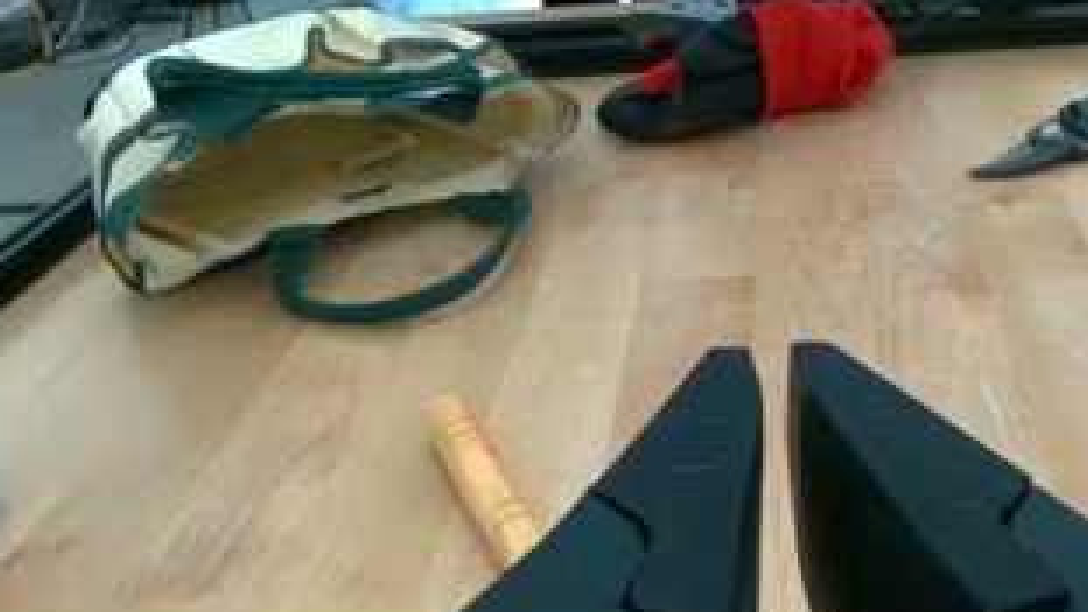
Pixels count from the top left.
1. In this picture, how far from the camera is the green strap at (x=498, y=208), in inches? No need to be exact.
22 inches
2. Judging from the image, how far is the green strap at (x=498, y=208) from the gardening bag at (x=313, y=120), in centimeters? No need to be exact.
10 centimeters
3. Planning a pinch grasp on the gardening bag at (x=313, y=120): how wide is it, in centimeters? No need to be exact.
21 centimeters
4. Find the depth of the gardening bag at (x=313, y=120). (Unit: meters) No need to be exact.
0.53 meters
